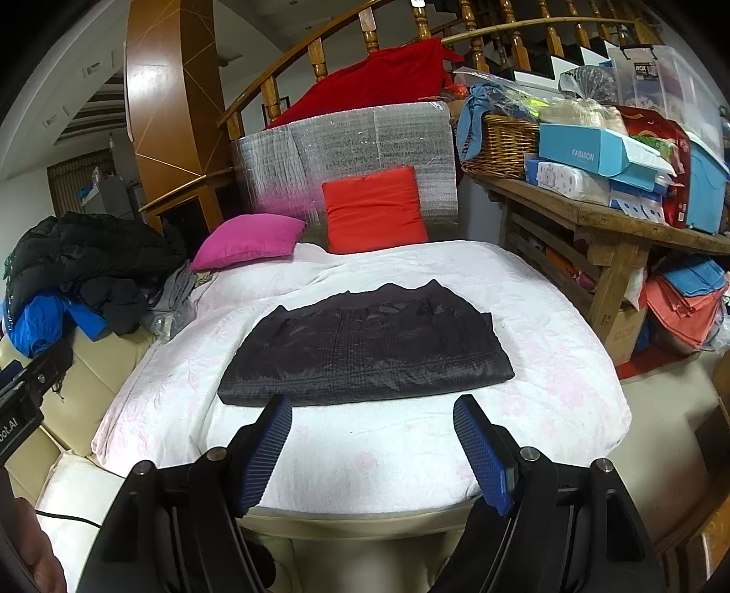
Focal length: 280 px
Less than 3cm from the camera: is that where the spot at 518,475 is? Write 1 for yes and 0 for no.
0
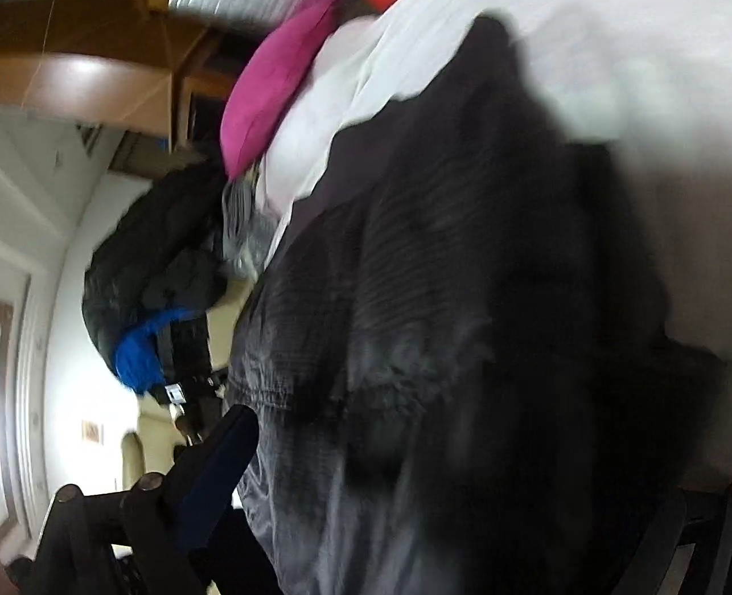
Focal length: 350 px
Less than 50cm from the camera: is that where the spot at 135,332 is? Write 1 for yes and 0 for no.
0
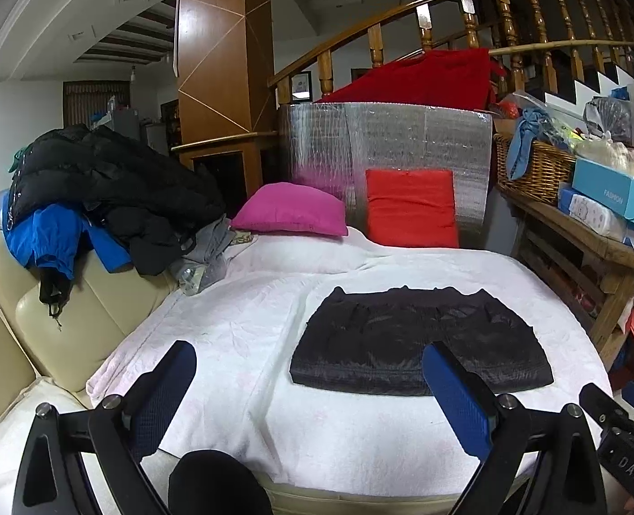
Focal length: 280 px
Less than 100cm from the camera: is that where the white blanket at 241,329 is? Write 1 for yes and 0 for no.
1
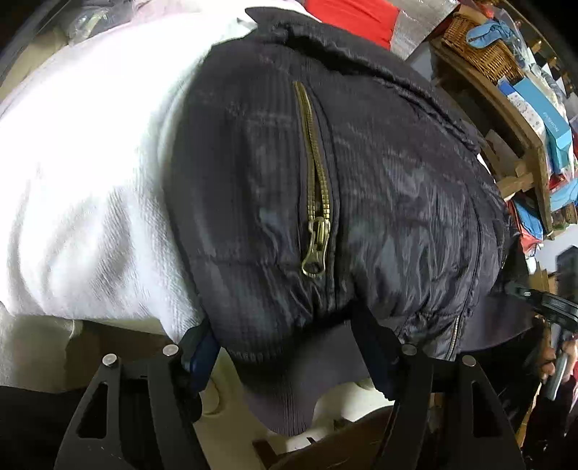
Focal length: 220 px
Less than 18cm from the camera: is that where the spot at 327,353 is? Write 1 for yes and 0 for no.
1
